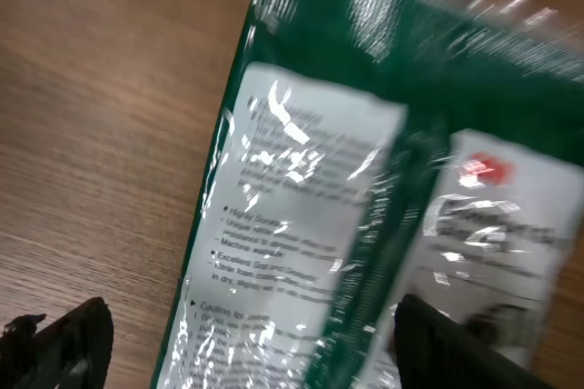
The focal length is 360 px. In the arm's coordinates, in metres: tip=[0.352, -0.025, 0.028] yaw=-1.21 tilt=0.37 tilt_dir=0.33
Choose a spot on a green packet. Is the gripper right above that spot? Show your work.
Green packet: at (409, 132)
Going straight down, the gripper lands at: (253, 283)
Offset right in the image ≈ 0.051 m
Offset up in the image ≈ 0.051 m
Image right, in the arm's axes = (cos(yaw), sin(yaw)) = (cos(-1.21), sin(-1.21)) = (0.353, -0.936)
Image up, in the arm's axes = (-sin(yaw), cos(yaw)) = (0.936, 0.353)
Move = offset right · image right + offset up · image up = 0.051 · (0.353, -0.936) + 0.051 · (0.936, 0.353) = (0.066, -0.030) m
New position = tip + move = (0.352, -0.025) + (0.066, -0.030) = (0.418, -0.055) m
Length of the move = √(0.066² + (-0.030)²) = 0.072 m
Lined up (within 0.02 m)? 0.072 ≥ 0.02, so no
